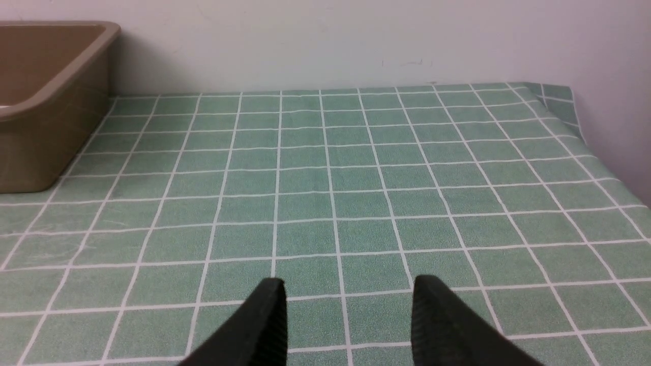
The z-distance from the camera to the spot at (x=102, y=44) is 44.4 cm.
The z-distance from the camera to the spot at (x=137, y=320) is 29.3 cm.
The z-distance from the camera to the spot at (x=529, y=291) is 31.5 cm.
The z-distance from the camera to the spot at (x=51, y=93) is 35.3 cm.
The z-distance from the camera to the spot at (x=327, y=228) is 36.5 cm.
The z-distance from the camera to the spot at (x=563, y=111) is 57.4 cm.
